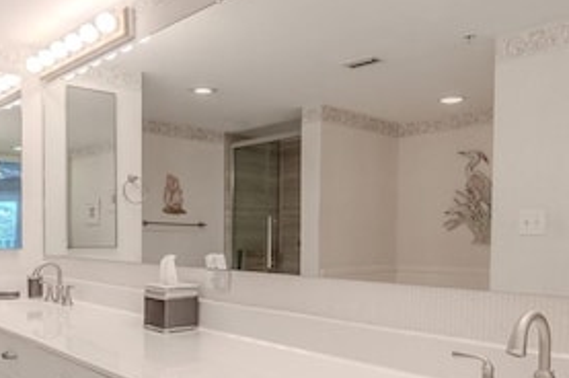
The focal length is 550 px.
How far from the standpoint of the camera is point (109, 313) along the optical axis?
2.18 meters

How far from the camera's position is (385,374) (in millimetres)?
1270

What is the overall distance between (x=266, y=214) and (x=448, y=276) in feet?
2.11

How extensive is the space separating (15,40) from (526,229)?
2659 millimetres

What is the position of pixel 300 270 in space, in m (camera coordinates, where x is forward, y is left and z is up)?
(1.63, -0.04, -0.25)

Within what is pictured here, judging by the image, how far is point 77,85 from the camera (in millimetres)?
2598

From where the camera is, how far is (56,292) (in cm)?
249

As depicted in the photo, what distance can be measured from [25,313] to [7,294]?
545mm

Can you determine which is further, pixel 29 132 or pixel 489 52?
pixel 29 132

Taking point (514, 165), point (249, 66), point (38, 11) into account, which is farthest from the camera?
point (38, 11)

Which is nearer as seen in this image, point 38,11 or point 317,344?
point 317,344

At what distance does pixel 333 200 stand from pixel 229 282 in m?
0.48

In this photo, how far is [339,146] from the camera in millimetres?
1626

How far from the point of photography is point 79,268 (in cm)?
262

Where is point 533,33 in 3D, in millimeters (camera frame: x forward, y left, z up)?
(1262, -505, 310)

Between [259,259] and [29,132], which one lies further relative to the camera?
[29,132]

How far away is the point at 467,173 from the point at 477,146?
62mm

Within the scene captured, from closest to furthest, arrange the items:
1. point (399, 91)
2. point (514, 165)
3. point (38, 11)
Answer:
point (514, 165)
point (399, 91)
point (38, 11)

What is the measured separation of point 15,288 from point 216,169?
1.52 m

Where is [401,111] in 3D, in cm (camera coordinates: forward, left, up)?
(147, -29, 18)

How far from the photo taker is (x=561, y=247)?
1161mm

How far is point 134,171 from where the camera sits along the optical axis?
221 centimetres

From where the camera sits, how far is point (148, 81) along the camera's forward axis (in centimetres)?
220
